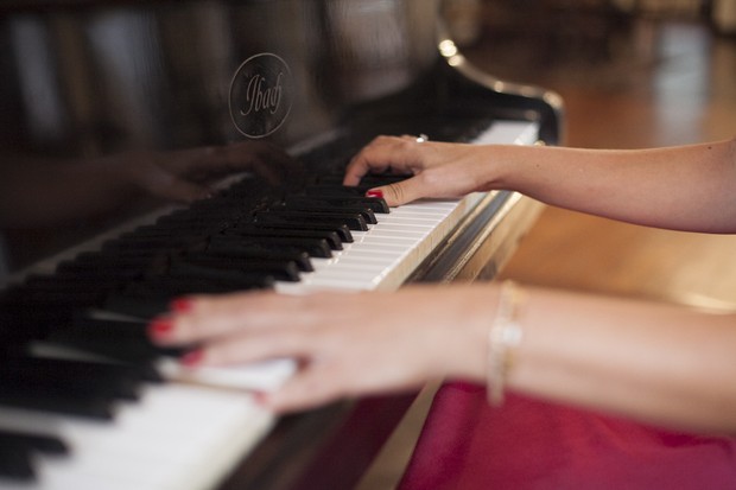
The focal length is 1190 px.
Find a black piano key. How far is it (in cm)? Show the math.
Location: (169, 291)
Edges: (103, 304), (272, 278)
Size in the image = √((272 - 103)² + (304 - 278)²) = 171 px
Real size ≈ 8.5 cm
Depth = focal length · real size / size in the image = 1190 · 8.5 / 171 = 59.2 cm
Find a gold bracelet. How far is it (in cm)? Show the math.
Location: (503, 341)
Edges: (493, 405), (513, 282)
Size in the image = √((513 - 493)² + (405 - 282)²) = 125 px
Real size ≈ 5.5 cm
Depth = focal length · real size / size in the image = 1190 · 5.5 / 125 = 52.4 cm
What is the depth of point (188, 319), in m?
0.520
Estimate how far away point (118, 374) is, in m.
0.518
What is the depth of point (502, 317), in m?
0.530
